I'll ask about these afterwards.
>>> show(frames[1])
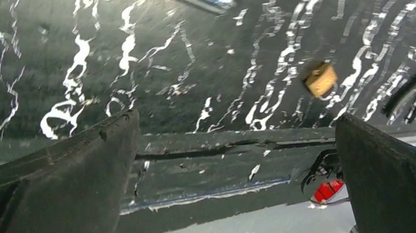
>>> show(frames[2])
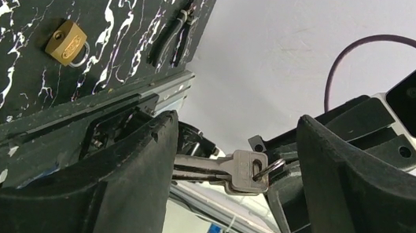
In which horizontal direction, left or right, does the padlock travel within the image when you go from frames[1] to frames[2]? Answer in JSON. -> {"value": "left"}
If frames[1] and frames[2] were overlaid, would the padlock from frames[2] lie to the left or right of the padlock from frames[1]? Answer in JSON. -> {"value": "left"}
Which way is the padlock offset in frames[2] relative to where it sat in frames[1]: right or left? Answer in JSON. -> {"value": "left"}
